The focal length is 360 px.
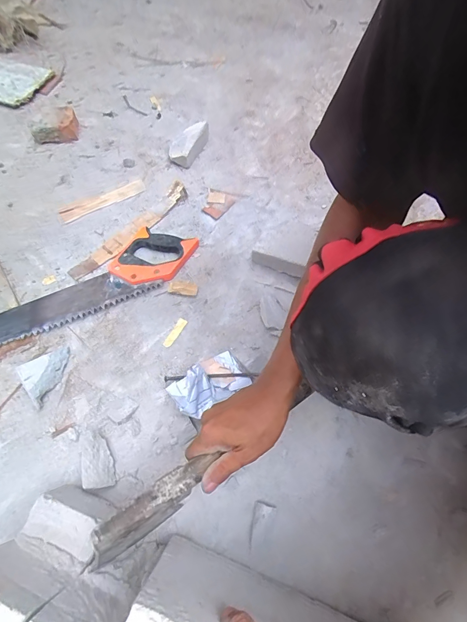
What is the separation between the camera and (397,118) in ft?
0.920

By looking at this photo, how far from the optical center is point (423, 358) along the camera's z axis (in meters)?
0.178

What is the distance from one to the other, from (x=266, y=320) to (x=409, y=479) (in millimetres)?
321

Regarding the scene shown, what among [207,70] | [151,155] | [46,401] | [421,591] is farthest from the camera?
[207,70]

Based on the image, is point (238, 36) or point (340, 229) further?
point (238, 36)

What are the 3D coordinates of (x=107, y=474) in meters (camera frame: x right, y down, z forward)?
(-0.178, 0.232, 0.501)

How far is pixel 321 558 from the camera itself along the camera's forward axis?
0.476 m

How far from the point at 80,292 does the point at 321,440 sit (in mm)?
488

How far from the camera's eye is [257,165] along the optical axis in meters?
0.826

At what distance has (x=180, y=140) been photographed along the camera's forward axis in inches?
31.17

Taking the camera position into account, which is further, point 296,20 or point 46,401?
point 296,20

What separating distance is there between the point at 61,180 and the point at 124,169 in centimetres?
13.9

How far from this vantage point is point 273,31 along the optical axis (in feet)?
3.612

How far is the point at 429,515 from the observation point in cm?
49.8

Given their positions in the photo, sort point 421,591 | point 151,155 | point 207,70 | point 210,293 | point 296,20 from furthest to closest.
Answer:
point 296,20 > point 207,70 > point 151,155 > point 210,293 > point 421,591

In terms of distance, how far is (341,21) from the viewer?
3.567ft

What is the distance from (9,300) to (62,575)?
462mm

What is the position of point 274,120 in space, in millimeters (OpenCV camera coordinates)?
(103, -482, 899)

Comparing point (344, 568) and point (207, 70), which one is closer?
point (344, 568)

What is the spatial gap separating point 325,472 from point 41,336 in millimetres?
515

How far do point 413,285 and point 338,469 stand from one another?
431mm

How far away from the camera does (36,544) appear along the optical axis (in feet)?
1.307

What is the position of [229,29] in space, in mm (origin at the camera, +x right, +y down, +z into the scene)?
(-11, -863, 1090)
